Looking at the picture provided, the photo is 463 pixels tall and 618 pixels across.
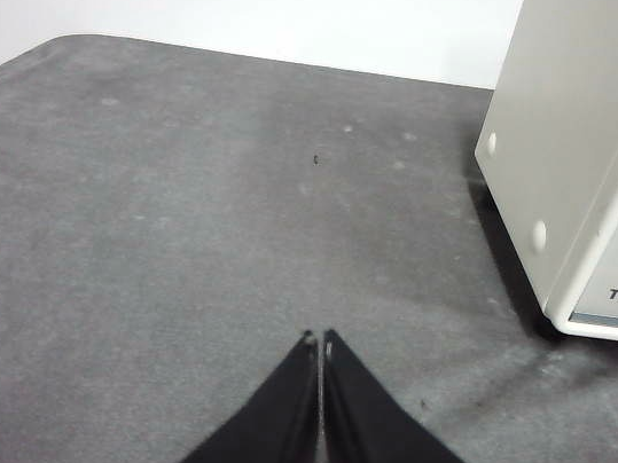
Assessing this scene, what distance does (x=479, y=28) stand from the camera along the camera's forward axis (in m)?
0.660

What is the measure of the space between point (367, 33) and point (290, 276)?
460 mm

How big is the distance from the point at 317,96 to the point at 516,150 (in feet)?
1.018

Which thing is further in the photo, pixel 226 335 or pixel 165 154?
pixel 165 154

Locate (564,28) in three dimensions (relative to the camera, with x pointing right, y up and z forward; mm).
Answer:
(144, 115, 290)

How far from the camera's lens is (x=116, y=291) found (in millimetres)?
302

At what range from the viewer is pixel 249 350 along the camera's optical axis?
0.902ft

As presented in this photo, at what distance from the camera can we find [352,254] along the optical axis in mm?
355

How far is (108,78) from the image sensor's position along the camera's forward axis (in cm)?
58.5

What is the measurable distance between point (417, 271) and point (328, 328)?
0.087 metres

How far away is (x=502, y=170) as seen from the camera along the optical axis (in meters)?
0.365

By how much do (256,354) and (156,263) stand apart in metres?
0.097

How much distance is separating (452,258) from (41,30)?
63.8 cm

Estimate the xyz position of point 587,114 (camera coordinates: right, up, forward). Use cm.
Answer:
(13.7, 5.8, 25.4)

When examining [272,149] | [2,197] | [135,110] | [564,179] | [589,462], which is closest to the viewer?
[589,462]

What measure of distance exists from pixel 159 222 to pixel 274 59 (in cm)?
41.7

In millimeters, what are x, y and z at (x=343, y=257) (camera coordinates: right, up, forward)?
(23, -17, 352)

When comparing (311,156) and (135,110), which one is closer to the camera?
(311,156)

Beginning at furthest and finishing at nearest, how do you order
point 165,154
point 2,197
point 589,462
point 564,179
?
point 165,154 → point 2,197 → point 564,179 → point 589,462

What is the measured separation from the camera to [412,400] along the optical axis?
0.849 ft

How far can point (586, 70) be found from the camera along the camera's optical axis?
258 millimetres

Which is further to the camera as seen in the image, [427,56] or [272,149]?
[427,56]

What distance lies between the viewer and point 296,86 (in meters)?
0.630
